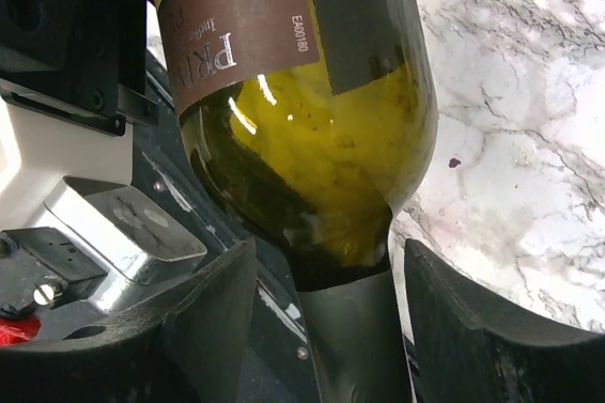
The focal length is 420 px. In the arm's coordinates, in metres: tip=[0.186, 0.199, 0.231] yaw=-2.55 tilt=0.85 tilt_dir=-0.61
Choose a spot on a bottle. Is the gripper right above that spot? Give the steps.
Bottle: pixel (297, 66)
Going straight down, the gripper lands at: (441, 193)
Gap right in the picture: about 0.015 m (measured in the arm's xy plane; from this camera angle, the point appears left of the landing spot)
Gap up in the picture: about 0.053 m
Picture right, in the arm's axes = (cos(yaw), sin(yaw)) = (cos(-2.55), sin(-2.55)) = (-0.830, -0.558)
Picture up, in the arm's axes = (-sin(yaw), cos(yaw)) = (0.558, -0.830)
Move = gap right * picture right + gap up * picture up = 0.015 * (-0.830, -0.558) + 0.053 * (0.558, -0.830) = (0.017, -0.052) m
Target = tip + move = (0.186, 0.199) + (0.017, -0.052) = (0.203, 0.147) m
Length of the move = sqrt(0.017^2 + (-0.052)^2) = 0.055 m
Lined up (within 0.02 m)? 0.055 >= 0.02, so no
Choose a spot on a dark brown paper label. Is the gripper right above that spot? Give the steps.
Dark brown paper label: pixel (236, 24)
Going straight down, the gripper lands at: (441, 193)
Gap right in the picture: about 0.004 m
Gap up in the picture: about 0.063 m
Picture right, in the arm's axes = (cos(yaw), sin(yaw)) = (cos(-2.55), sin(-2.55)) = (-0.830, -0.558)
Picture up, in the arm's axes = (-sin(yaw), cos(yaw)) = (0.558, -0.830)
Move = gap right * picture right + gap up * picture up = 0.004 * (-0.830, -0.558) + 0.063 * (0.558, -0.830) = (0.032, -0.055) m
Target = tip + move = (0.186, 0.199) + (0.032, -0.055) = (0.218, 0.144) m
Length of the move = sqrt(0.032^2 + (-0.055)^2) = 0.064 m
Lined up (within 0.02 m)? 0.064 >= 0.02, so no
